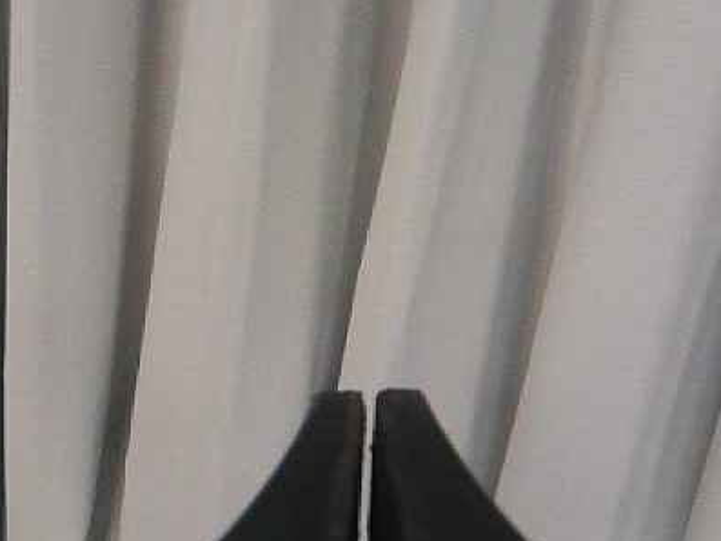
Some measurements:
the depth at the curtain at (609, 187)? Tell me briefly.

Estimated at 49.2 cm.

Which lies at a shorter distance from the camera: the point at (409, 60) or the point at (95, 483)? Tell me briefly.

The point at (409, 60) sits closer.

